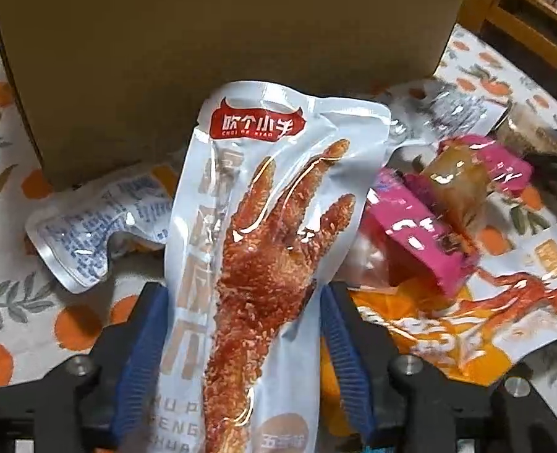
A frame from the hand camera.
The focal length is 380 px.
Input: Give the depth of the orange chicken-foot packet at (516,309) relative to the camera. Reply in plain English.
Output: The orange chicken-foot packet at (516,309) lies at roughly 148 mm from the camera.
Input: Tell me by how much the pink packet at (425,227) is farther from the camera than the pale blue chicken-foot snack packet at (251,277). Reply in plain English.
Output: From the viewpoint, the pink packet at (425,227) is farther than the pale blue chicken-foot snack packet at (251,277) by approximately 42 mm.
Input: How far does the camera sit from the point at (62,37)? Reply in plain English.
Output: Relative to the camera, the point at (62,37) sits at a depth of 110 mm.
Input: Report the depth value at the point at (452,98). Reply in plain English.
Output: From the viewpoint of this photo, the point at (452,98) is 239 mm away.
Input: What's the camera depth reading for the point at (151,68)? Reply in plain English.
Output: In camera coordinates, the point at (151,68) has a depth of 145 mm.
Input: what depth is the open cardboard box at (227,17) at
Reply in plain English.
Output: From the lens, the open cardboard box at (227,17) is about 145 mm away.
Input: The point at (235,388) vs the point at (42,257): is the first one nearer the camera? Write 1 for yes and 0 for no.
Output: 1
